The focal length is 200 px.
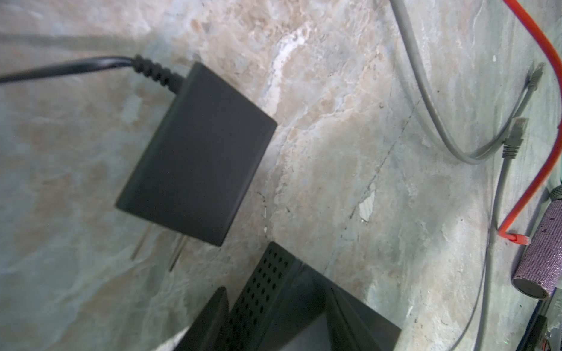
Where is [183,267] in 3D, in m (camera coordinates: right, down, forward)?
(-0.043, 0.038, 0.087)

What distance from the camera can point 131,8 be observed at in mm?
74

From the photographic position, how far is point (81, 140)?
0.068 metres

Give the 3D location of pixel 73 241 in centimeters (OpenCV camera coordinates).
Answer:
(-7.4, 2.2, 6.8)

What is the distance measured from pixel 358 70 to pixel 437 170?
124 mm

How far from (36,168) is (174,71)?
5.5cm

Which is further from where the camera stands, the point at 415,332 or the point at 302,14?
the point at 415,332

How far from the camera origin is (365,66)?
0.137 m

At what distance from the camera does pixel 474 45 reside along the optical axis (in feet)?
0.693

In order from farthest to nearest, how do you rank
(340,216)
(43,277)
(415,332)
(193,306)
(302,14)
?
(415,332) > (340,216) > (302,14) > (193,306) > (43,277)

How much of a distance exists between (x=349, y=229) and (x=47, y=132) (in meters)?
0.151

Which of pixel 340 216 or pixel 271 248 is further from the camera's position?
pixel 340 216

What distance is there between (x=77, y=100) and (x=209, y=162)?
5.0cm

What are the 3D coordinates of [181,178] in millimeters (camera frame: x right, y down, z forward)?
(-32, 1, 63)

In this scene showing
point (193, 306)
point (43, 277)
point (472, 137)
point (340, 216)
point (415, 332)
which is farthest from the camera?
point (472, 137)

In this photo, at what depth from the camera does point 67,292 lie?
6.8 centimetres

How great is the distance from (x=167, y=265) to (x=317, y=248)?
8.2 cm

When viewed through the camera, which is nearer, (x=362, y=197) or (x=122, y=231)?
(x=122, y=231)

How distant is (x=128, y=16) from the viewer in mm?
74

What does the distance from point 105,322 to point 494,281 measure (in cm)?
42.7

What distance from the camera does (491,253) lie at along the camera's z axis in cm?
26.6

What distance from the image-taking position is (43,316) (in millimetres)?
65

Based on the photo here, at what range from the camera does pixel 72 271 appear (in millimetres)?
68
